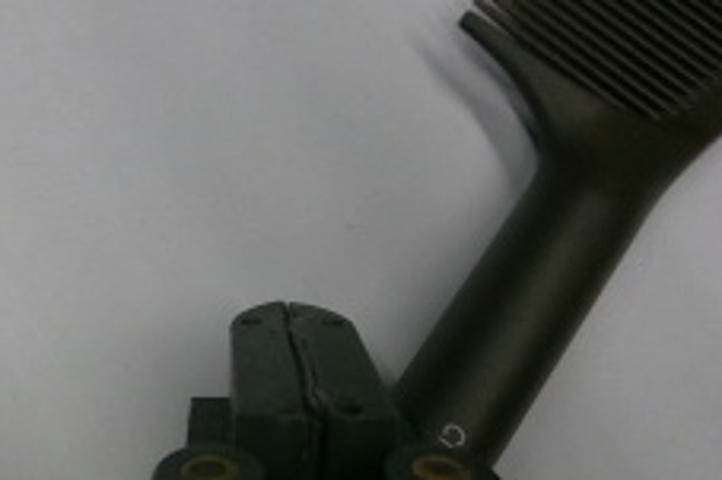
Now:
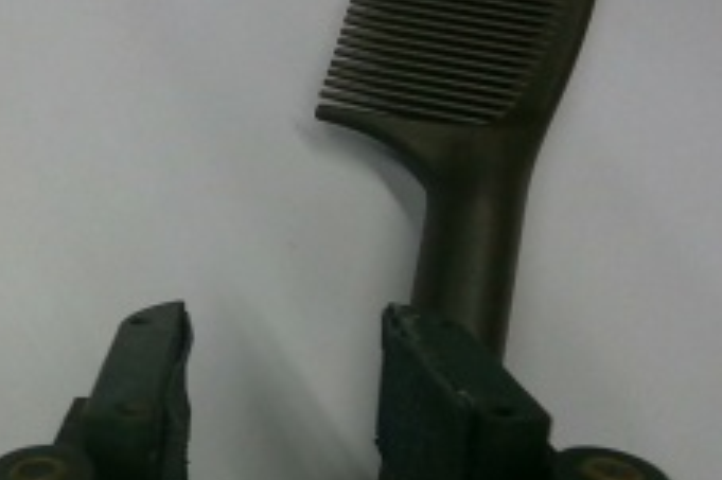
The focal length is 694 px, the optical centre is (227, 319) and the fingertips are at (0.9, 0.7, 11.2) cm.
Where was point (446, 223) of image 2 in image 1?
[544, 210]
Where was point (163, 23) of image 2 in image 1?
out of view
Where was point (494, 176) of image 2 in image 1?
[622, 174]
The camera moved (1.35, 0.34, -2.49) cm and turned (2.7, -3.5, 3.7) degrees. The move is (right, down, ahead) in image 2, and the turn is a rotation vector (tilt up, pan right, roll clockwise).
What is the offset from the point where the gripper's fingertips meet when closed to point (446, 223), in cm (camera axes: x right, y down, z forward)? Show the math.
In image 1: (544, 210)
Lens distortion: small
Corrected for the turn = (544, 210) rotated by (-2.7, 3.5, -3.7) degrees = (587, 218)
Parallax in x = 587 - 446 = 141 px
Pixels from centre = 587 - 227 = 360 px
Depth = (focal length × move right - pixels from centre × move ahead) / parallax = (694 × 1.35 - 360 × (-2.49)) / 141 = (936.9 - (-896.4)) / 141 = 1833.3 / 141 = 13.0 cm
Right of the camera = (x - centre x) × depth / focal length = (446 - 227) × 13.0 / 694 = 4.1 cm
Down from the camera = (y - centre y) × depth / focal length = (223 - 319) × 13.0 / 694 = -1.8 cm
From the fingertips = (right, down, depth) - fingertips = (4.1, -1.8, 13.0) - (0.9, 0.7, 11.2) = (3.2, -2.5, 1.8) cm
Would closing now pinch that exact spot? no
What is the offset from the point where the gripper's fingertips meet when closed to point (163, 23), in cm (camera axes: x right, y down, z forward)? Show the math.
In image 1: out of view, so can't triangulate
Estimated depth ≈ 15.5 cm
Right of the camera = (x - centre x) × depth / focal length = (163 - 227) × 15.5 / 694 = -1.4 cm
Down from the camera = (y - centre y) × depth / focal length = (23 - 319) × 15.5 / 694 = -6.6 cm
From the fingertips = (right, down, depth) - fingertips = (-1.4, -6.6, 15.5) - (0.9, 0.7, 11.2) = (-2.3, -7.3, 4.3) cm
Would closing now pinch that exact spot? no
